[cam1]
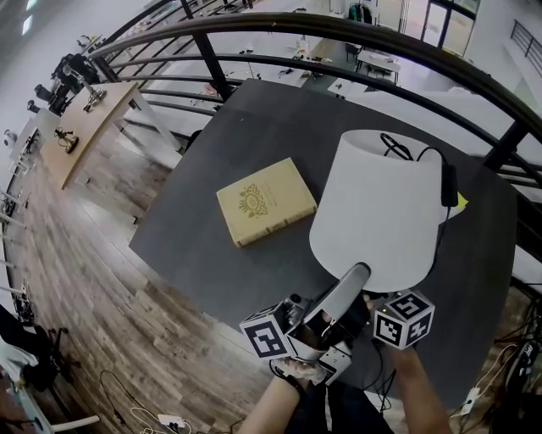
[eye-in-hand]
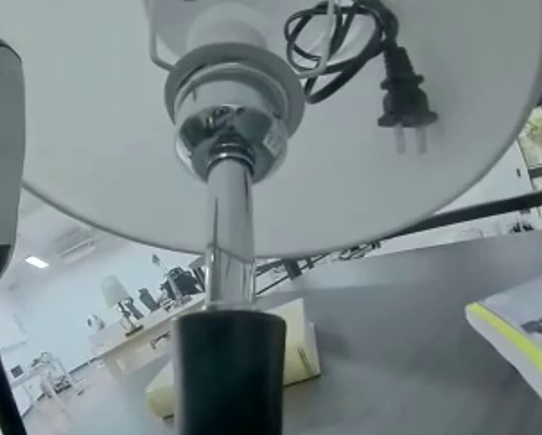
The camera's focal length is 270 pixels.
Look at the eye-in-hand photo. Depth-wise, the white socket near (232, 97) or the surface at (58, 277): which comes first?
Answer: The white socket near (232, 97)
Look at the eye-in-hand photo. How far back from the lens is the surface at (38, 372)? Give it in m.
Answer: 2.884 m
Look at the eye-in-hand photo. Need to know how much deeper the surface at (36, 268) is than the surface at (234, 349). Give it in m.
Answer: 3.984 m
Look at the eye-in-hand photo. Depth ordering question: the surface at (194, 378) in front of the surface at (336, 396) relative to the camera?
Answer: Yes
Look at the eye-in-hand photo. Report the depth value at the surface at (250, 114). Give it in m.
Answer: 0.113 m
